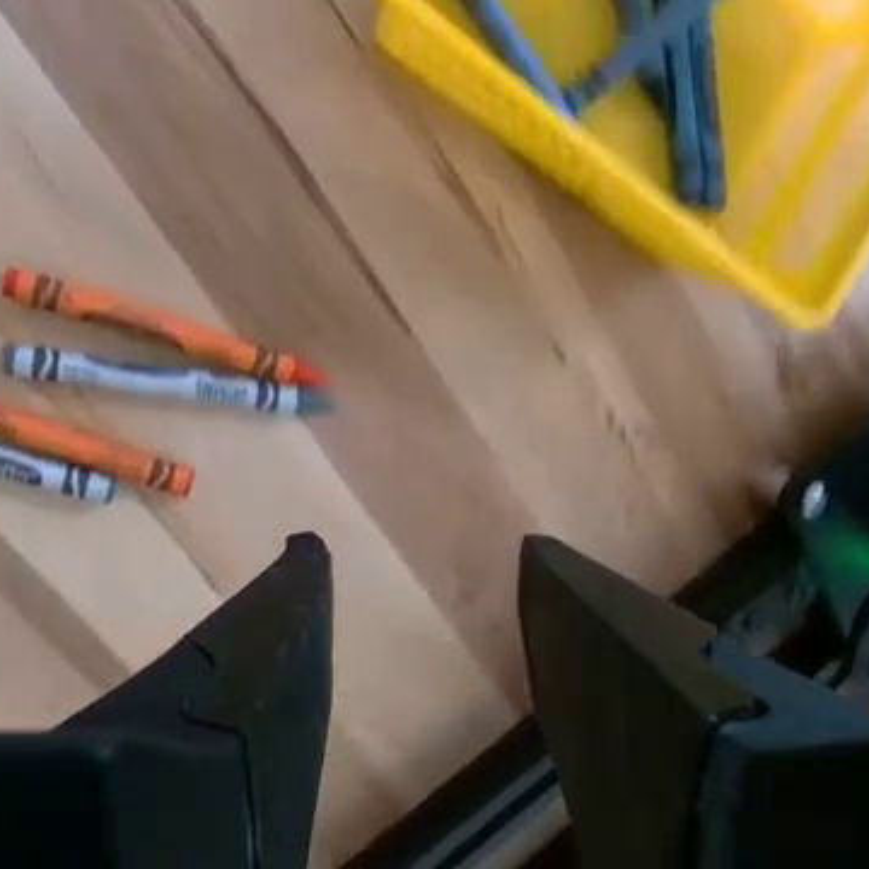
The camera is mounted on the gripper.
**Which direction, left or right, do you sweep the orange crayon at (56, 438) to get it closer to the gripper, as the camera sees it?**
right

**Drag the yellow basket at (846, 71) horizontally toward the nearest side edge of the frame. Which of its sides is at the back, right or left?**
left

